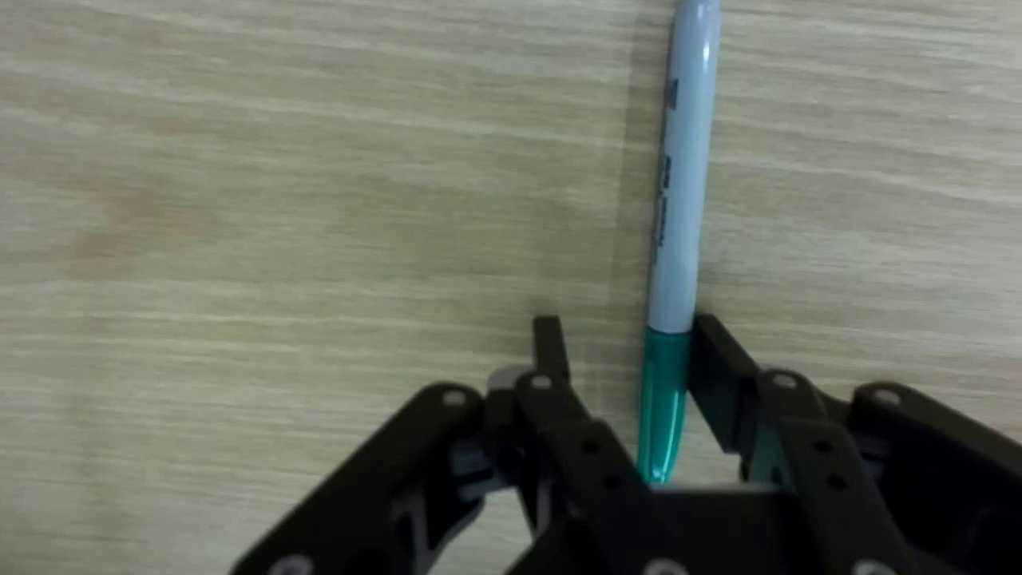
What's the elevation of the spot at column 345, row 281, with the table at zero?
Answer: 0.0 centimeters
